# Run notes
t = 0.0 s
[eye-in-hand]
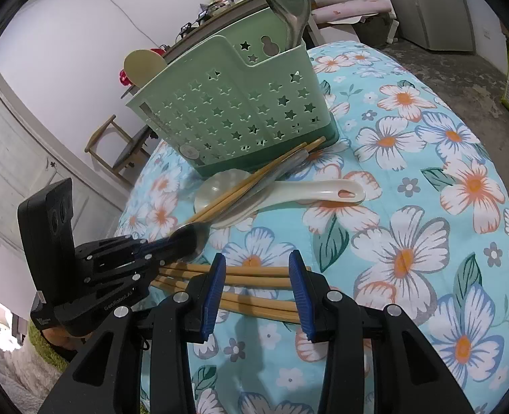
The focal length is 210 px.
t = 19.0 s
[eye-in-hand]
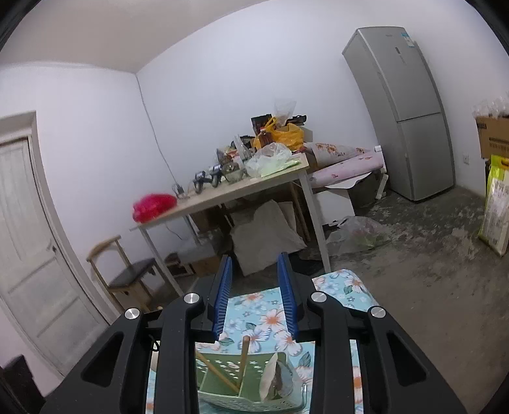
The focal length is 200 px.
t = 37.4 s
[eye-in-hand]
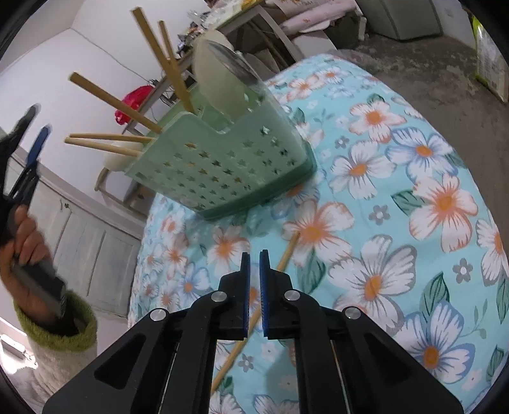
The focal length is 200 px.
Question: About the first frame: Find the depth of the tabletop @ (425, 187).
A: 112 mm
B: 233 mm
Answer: A

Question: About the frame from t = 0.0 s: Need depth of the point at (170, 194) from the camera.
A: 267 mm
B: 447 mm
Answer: A

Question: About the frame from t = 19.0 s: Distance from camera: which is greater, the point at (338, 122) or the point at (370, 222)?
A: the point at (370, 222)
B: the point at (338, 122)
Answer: B

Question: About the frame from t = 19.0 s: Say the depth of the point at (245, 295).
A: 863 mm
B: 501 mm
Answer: B

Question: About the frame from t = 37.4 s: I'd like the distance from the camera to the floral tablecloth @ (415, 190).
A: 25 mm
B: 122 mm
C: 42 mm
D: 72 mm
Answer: B

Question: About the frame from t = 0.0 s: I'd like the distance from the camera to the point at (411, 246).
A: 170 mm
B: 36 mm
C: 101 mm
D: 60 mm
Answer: C

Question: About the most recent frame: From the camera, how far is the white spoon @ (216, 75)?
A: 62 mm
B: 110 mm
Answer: B

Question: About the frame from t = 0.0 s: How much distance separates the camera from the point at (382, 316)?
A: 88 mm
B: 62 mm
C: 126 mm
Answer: B

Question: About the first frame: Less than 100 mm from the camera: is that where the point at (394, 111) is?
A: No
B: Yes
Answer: A

